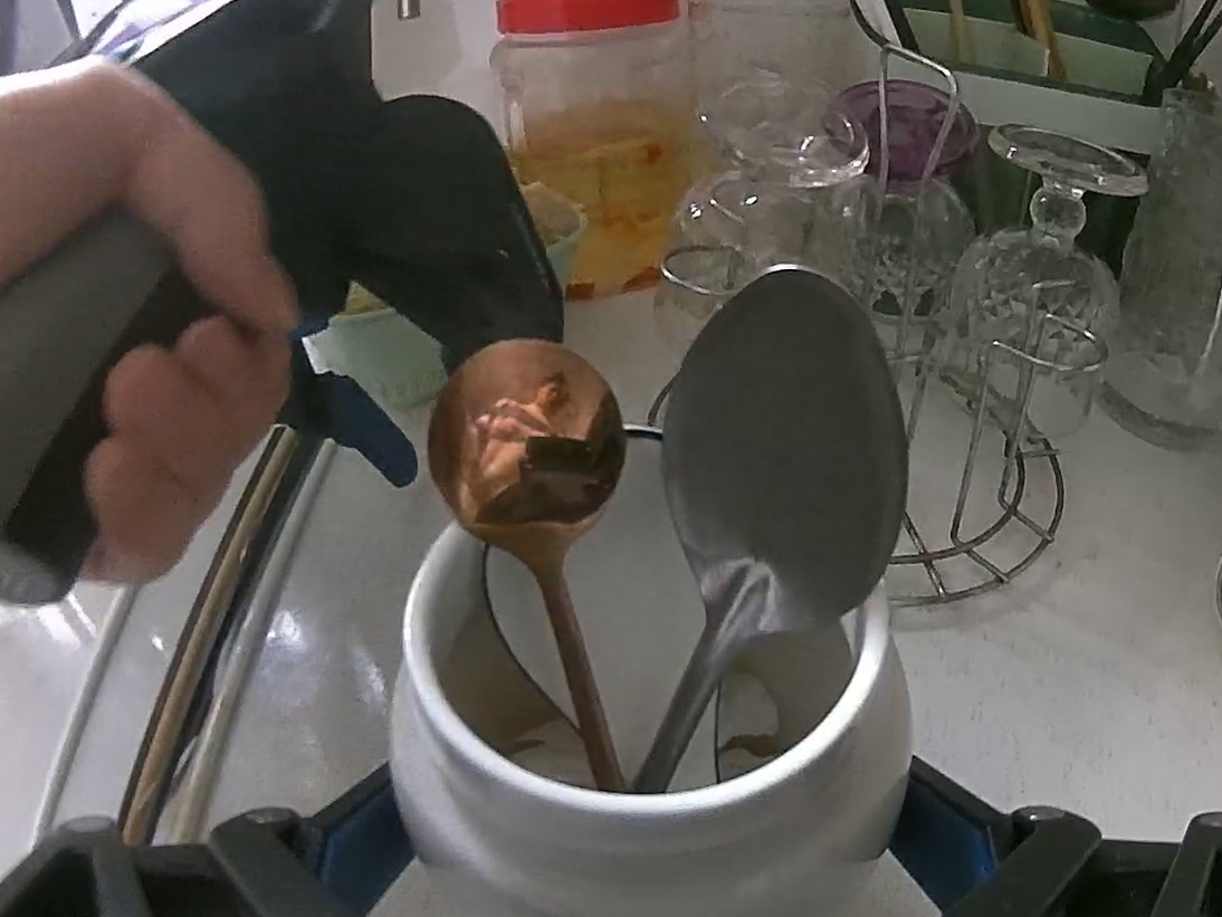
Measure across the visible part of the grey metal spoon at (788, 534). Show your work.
Real size ≈ 3.0 cm
Endpoints: (673, 526), (895, 543)
Size in the image = √((895 - 673)² + (543 - 526)²) = 223 px
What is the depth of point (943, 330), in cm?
31.0
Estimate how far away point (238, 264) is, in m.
0.132
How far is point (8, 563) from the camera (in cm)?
9.7
